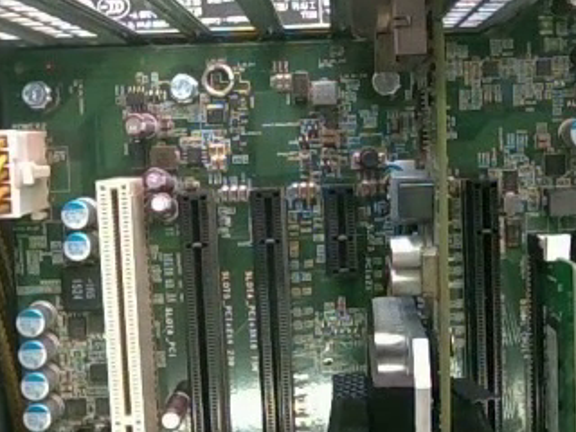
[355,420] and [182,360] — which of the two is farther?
[182,360]

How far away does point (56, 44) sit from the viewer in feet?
0.672

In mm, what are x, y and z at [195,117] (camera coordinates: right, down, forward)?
(-27, -29, 210)

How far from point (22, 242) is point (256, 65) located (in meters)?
0.085

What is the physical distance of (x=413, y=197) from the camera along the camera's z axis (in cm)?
14.6

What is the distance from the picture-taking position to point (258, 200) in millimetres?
210

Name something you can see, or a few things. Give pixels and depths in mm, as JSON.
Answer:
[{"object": "motherboard", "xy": [251, 123], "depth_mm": 209}, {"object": "gpu", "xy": [402, 405], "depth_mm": 131}]

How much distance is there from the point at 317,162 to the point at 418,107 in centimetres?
3.4

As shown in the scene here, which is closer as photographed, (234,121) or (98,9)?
(98,9)

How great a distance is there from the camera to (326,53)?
0.673 feet

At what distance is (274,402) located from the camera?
8.48 inches

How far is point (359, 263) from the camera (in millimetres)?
210

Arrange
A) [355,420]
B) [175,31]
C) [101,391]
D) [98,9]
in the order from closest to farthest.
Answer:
[355,420]
[98,9]
[175,31]
[101,391]

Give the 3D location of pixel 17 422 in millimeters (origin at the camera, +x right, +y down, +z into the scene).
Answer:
(-77, 59, 218)

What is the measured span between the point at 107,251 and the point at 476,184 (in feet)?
0.349

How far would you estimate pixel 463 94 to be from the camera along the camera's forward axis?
203 mm

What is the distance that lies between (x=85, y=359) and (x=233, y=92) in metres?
0.089

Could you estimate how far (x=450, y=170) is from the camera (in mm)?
205
